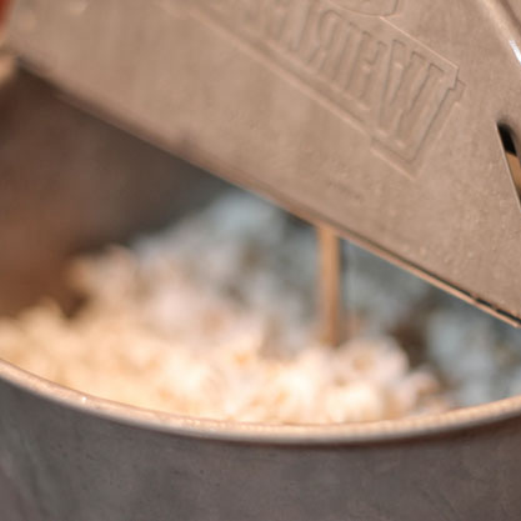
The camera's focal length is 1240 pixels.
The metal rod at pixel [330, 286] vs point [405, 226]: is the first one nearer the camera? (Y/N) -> N
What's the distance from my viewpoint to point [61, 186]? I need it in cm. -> 47.0
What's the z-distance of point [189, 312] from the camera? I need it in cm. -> 46.5
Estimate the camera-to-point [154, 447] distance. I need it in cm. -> 32.3
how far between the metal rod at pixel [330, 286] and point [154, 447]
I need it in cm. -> 12.4
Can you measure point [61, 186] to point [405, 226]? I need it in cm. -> 17.7
